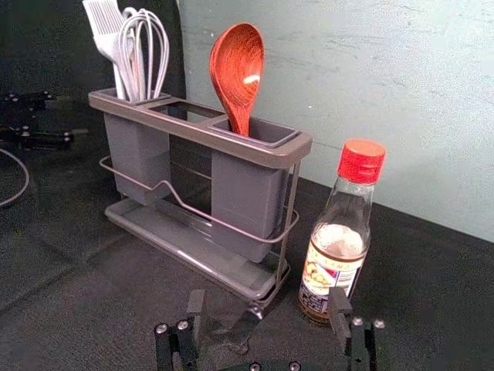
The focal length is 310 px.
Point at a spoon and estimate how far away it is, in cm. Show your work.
Pixel: (237, 53)
Opposite edges: (226, 112), (244, 23)
Span in pixels = sqrt((244 - 226)**2 + (112 - 23)**2) = 91 px
True span ~ 7.1 cm
Depth = focal length * true span / span in pixels = 310 * 7.1 / 91 = 24.2 cm
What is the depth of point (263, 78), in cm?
81.7
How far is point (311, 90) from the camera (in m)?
0.763
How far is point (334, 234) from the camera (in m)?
0.236
